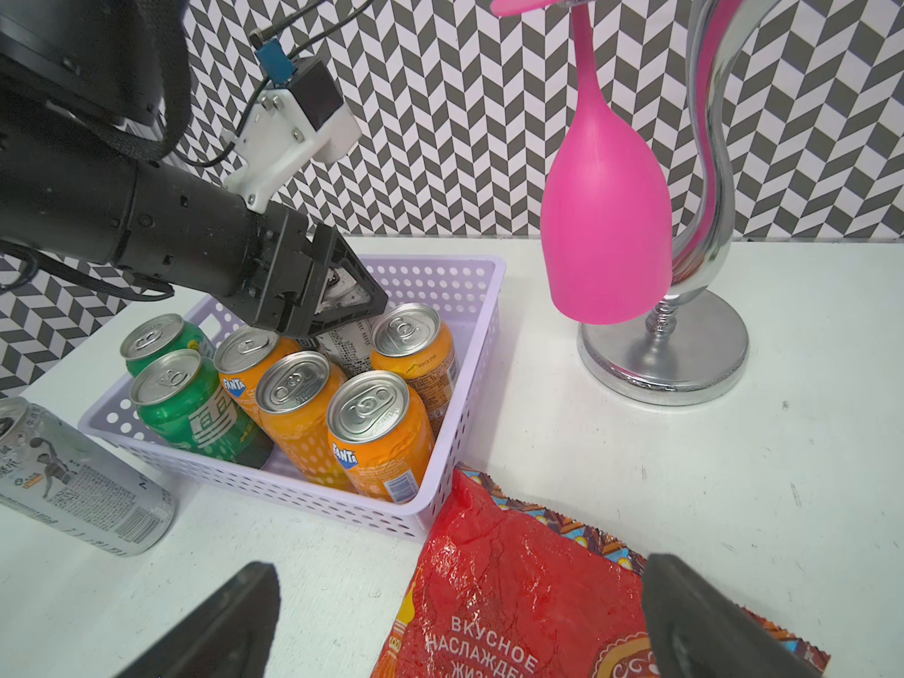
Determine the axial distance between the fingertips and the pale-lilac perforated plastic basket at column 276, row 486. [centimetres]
14.2 centimetres.
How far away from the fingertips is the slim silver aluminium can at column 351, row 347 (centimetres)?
22.7 centimetres.
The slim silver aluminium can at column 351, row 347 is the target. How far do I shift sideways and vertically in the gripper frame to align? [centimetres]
6.9 centimetres left; 4.6 centimetres down.
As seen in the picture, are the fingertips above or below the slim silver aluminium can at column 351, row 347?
Below.
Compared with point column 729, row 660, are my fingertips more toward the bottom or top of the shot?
Top.
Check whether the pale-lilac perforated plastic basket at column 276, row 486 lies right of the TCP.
No.
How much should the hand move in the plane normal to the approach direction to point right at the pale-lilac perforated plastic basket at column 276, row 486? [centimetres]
11.7 centimetres left; 11.7 centimetres down.
